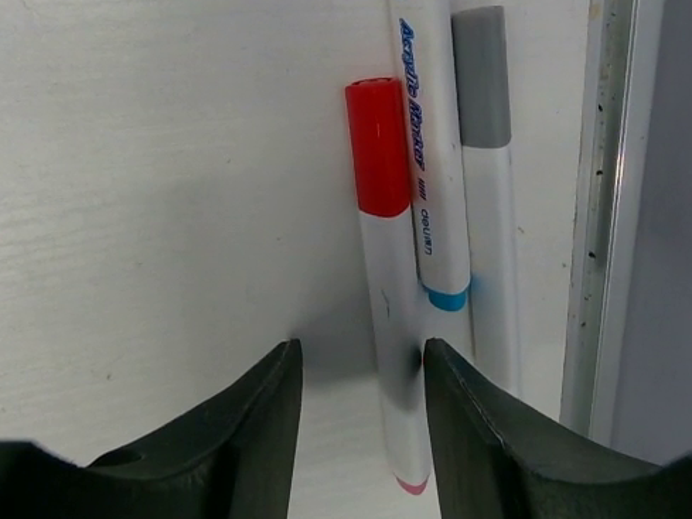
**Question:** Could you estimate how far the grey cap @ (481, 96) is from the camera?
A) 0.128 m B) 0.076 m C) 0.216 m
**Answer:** A

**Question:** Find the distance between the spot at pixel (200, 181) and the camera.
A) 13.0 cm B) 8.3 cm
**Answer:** A

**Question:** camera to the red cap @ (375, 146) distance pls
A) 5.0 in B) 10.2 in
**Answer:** A

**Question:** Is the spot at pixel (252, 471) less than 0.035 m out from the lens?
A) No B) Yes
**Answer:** A

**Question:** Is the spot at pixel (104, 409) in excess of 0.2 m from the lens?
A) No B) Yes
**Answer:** A

